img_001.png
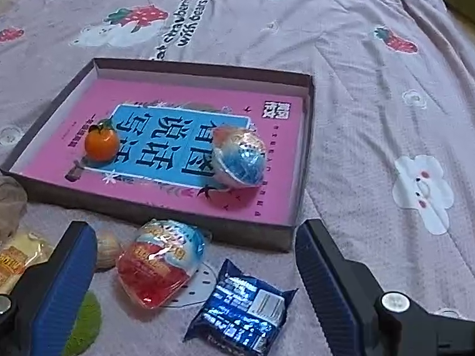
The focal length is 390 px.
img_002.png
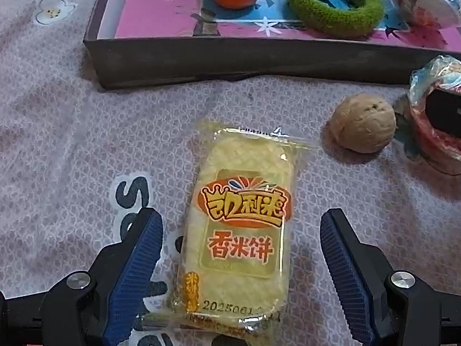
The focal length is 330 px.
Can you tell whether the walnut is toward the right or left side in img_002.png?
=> Right
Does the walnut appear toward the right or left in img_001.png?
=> Left
